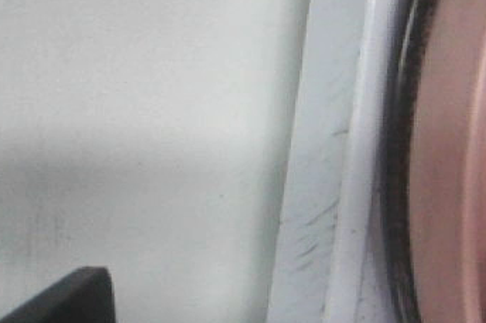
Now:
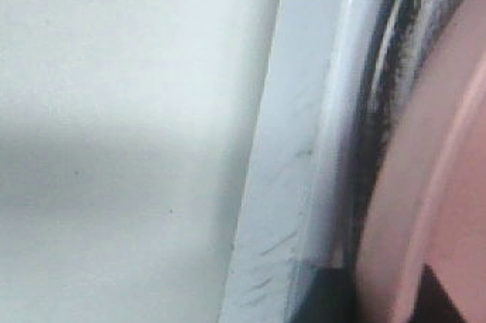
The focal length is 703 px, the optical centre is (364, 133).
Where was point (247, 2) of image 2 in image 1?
[282, 4]
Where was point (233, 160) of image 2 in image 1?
[276, 148]
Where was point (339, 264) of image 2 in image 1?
[382, 230]
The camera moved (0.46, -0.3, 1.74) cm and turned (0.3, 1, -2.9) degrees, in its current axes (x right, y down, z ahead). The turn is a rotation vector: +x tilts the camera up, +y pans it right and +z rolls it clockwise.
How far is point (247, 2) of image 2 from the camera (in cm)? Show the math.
Match in image 1: (282, 4)
Lens distortion: small
Without the rotation = (282, 4) rotated by (-0.3, -1, 2.9) degrees = (276, 3)
Disparity in x = 276 − 247 = 29 px
Pixels from centre = 276 − 364 = -88 px
Depth = (focal length × move right − pixels from centre × move ahead) ÷ disparity = (703 × 0.46 − (-88) × 1.74) ÷ 29 = (323.38 − (-153.12)) ÷ 29 = 476.5 ÷ 29 = 16.4 cm
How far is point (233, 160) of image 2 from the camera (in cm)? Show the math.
Match in image 1: (276, 148)
Lens distortion: small
Without the rotation = (276, 148) rotated by (-0.3, -1, 2.9) degrees = (263, 147)
Disparity in x = 263 − 233 = 30 px
Pixels from centre = 263 − 364 = -101 px
Depth = (focal length × move right − pixels from centre × move ahead) ÷ disparity = (703 × 0.46 − (-101) × 1.74) ÷ 30 = (323.38 − (-175.74)) ÷ 30 = 499.12 ÷ 30 = 16.6 cm
